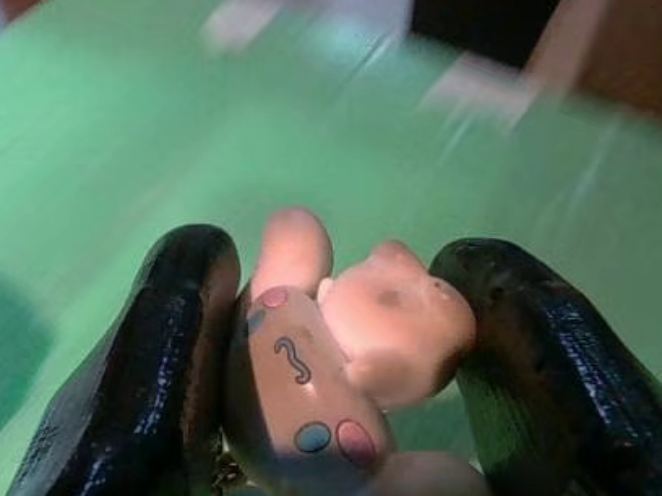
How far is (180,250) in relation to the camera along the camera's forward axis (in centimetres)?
8.7

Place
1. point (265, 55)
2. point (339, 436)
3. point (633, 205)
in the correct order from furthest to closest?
point (265, 55) > point (633, 205) > point (339, 436)

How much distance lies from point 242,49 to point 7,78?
136 millimetres

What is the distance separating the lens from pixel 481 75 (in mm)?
365

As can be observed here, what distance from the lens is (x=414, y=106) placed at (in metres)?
0.350

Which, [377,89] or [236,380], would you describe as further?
[377,89]

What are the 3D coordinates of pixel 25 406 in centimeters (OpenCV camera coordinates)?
(-11.8, 6.1, 24.9)

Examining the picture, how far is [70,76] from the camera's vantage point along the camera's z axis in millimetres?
367

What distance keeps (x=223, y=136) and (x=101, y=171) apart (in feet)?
0.210

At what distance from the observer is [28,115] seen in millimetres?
349

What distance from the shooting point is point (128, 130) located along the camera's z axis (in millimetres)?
341

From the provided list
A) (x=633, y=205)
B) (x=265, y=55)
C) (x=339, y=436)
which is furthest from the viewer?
(x=265, y=55)

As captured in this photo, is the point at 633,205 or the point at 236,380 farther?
the point at 633,205

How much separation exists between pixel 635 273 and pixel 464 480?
241 millimetres

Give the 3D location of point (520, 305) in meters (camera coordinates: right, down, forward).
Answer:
(0.021, 0.006, 0.076)

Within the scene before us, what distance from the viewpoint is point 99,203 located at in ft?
1.021

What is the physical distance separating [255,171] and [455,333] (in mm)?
253

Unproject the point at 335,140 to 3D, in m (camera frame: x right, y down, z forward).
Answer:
(0.002, -0.055, 0.336)

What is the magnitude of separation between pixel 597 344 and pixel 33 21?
409 millimetres

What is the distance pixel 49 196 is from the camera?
0.314 m

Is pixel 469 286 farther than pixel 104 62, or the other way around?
pixel 104 62

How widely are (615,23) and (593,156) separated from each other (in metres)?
0.138

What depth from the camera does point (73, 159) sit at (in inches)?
12.97
